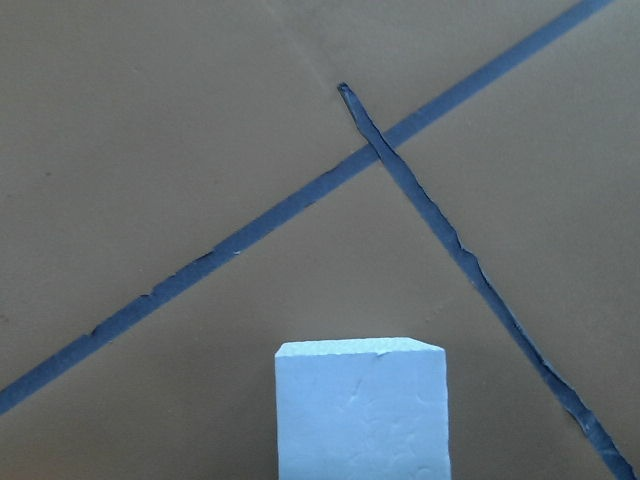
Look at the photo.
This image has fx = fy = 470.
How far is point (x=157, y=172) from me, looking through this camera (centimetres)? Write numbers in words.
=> Twenty-three centimetres.
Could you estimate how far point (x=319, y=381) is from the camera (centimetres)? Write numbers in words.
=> Sixteen centimetres.
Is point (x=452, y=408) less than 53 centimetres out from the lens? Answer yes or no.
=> Yes.
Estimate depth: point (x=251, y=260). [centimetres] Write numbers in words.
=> Twenty-two centimetres.
